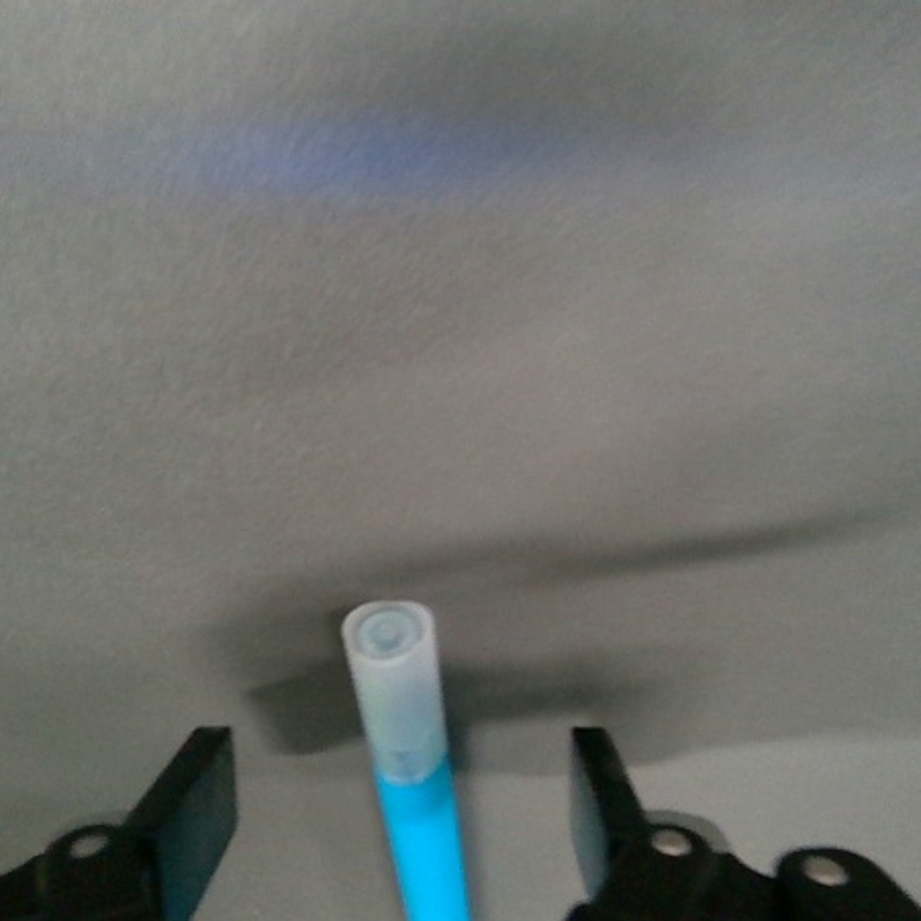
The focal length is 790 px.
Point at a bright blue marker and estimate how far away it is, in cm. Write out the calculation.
Pixel: (413, 838)
Edge pixels: (378, 796), (453, 785)
Size in pixels = √((453 - 378)² + (796 - 785)²) = 76 px
Actual size ≈ 1.4 cm
Distance = focal length × actual size / size in pixels = 790 × 1.4 / 76 = 14.6 cm
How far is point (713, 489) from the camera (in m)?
0.114
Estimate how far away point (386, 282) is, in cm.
9.7
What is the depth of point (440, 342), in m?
0.102
